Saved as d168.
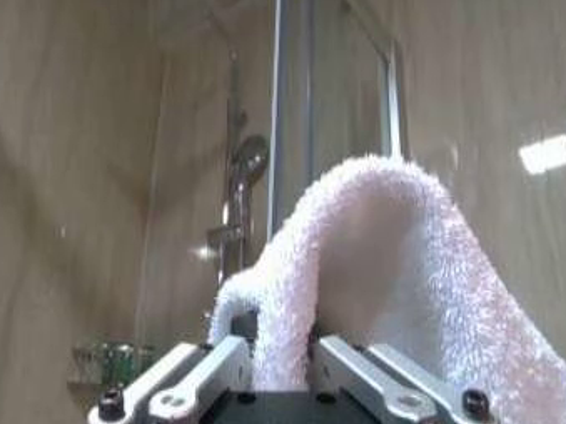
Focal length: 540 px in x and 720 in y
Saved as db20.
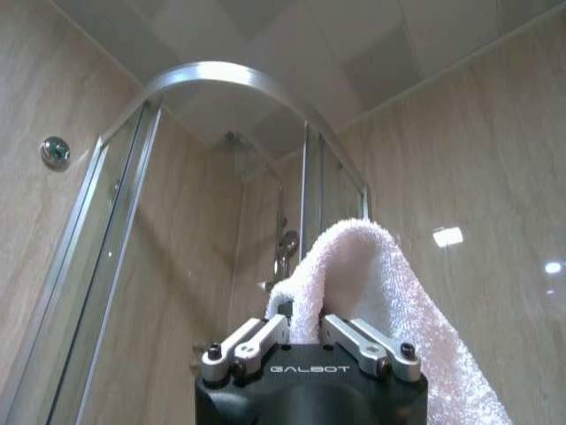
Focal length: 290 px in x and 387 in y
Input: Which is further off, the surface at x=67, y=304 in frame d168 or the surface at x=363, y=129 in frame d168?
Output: surface at x=67, y=304 in frame d168
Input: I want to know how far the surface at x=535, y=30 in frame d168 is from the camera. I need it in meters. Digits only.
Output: 1.23
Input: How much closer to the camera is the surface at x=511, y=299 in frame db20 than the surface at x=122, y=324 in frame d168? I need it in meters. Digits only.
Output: 0.71
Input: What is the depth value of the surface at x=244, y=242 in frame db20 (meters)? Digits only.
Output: 1.82
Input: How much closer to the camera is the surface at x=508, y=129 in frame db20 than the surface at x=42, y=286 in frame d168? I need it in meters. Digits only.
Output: 0.34
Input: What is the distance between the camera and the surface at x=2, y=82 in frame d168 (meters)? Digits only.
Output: 1.39
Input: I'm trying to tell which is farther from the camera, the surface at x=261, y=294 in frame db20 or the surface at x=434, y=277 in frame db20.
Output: surface at x=261, y=294 in frame db20
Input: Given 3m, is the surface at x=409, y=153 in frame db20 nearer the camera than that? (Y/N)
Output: Y
